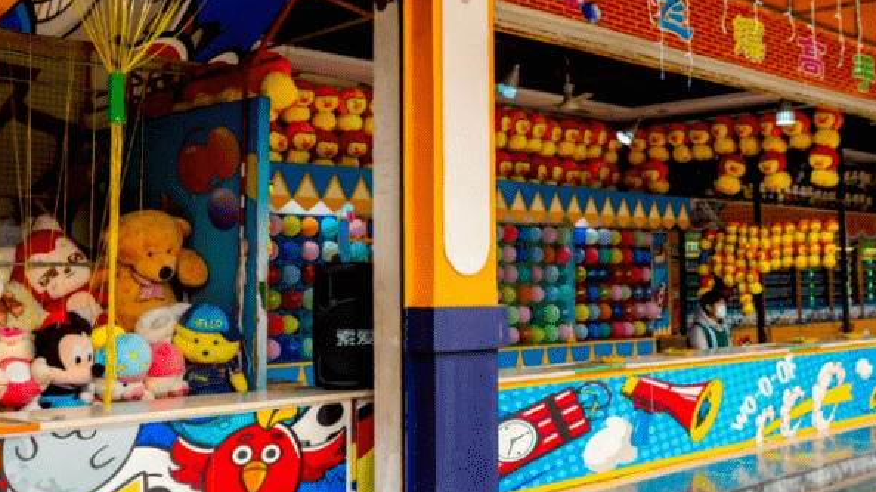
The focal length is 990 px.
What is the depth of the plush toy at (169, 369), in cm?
631.6
